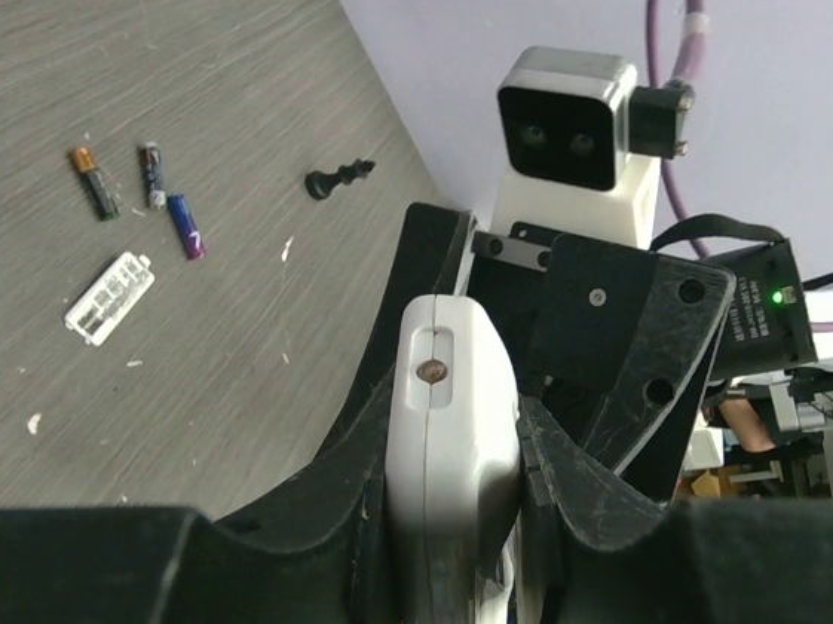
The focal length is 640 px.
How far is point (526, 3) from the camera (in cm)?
65.0
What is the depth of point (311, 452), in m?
0.486
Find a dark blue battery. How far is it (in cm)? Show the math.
Location: (178, 207)
Opposite edges: (172, 194), (198, 256)
Span in pixels = √((198 − 172)² + (256 − 194)²) = 67 px
Real span ≈ 4.3 cm
Depth = focal length × real span / span in pixels = 640 × 4.3 / 67 = 41.1 cm
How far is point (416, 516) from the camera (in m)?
0.094
